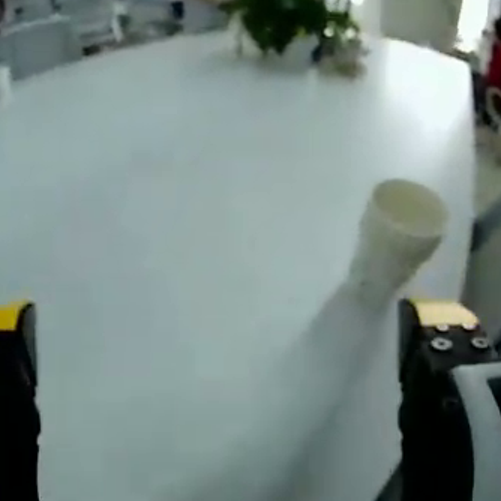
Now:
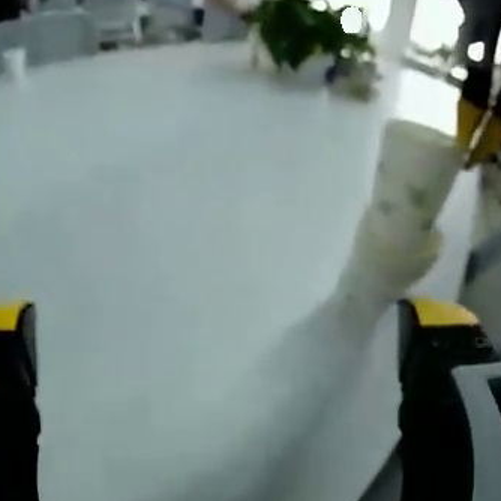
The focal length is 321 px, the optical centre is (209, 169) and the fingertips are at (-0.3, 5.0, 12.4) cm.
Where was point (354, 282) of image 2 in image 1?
[366, 268]
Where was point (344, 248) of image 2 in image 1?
[349, 237]
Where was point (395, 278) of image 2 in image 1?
[406, 259]
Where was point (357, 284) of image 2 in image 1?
[369, 269]
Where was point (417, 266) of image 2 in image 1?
[425, 245]
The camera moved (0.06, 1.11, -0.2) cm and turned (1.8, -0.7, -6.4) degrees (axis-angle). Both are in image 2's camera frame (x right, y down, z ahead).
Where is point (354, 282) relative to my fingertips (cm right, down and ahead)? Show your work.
Match in image 1: (366, 268)
Lens distortion: large, but it mostly cancels out here
Corrected for the turn = (366, 268) rotated by (-1.8, 0.7, 6.4) degrees = (360, 297)
Disparity in y = 297 − 282 = 15 px
Pixels from centre = 297 − 169 = 128 px
Depth = (focal length × move down − pixels from centre × move ahead) ÷ disparity = (321 × 1.11 − 128 × (-0.2)) ÷ 15 = (356.31 − (-25.6)) ÷ 15 = 381.91 ÷ 15 = 25.5 cm
Right of the camera ≈ 13.1 cm
Down from the camera ≈ 10.2 cm
From the fingertips = (right, down, depth) − fingertips = (13.1, 10.2, 25.5) − (-0.3, 5.0, 12.4) = (13.4, 5.2, 13.1) cm
Between the fingers? no
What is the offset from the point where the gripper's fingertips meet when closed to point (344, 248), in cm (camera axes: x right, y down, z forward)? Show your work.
Match in image 1: (349, 237)
Lens distortion: too large to triangulate
Estimated depth ≈ 33.9 cm
Right of the camera ≈ 15.6 cm
Down from the camera ≈ 9.1 cm
From the fingertips = (right, down, depth) − fingertips = (15.6, 9.1, 33.9) − (-0.3, 5.0, 12.4) = (15.9, 4.1, 21.5) cm
Between the fingers? no
